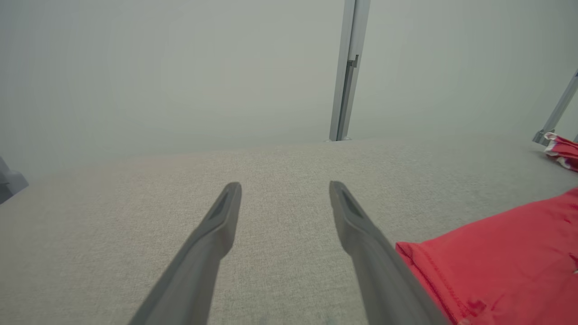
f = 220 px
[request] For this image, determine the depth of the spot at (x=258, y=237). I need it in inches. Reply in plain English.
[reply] Approximately 8.7 in.
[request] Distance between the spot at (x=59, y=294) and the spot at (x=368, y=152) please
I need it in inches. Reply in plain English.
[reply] About 16.4 in.
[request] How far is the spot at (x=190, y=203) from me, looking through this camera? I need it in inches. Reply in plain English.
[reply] Looks like 10.5 in.
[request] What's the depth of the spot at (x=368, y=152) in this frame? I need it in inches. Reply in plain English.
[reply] The depth is 15.3 in.
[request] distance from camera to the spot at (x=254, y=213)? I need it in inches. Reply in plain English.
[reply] About 9.9 in from the camera.
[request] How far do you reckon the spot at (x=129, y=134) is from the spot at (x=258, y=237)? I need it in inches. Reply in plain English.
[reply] Approximately 21.7 in.
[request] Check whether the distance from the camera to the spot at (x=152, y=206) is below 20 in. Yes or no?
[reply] yes
